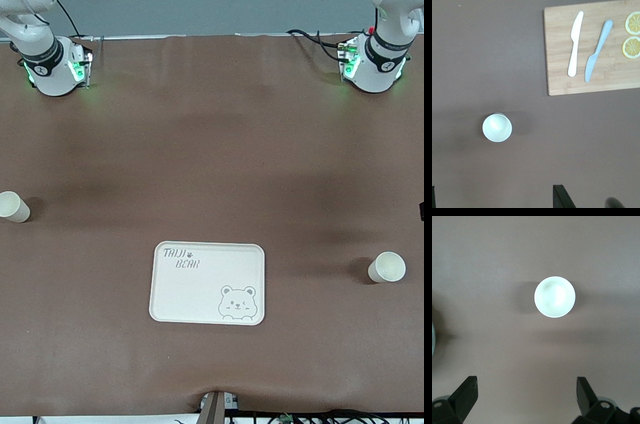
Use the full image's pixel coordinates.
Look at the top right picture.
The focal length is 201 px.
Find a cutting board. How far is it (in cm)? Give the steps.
Position in the image: (604, 68)
Edge pixels: (603, 1), (611, 90)
Size in pixels = sqrt((611 - 603)**2 + (90 - 1)**2) = 89 px
Physical size ~ 24.2 cm
Depth = focal length * physical size / size in pixels = 201 * 24.2 / 89 = 54.7 cm
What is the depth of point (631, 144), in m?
0.622
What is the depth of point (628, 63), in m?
0.564
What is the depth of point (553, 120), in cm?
60.8
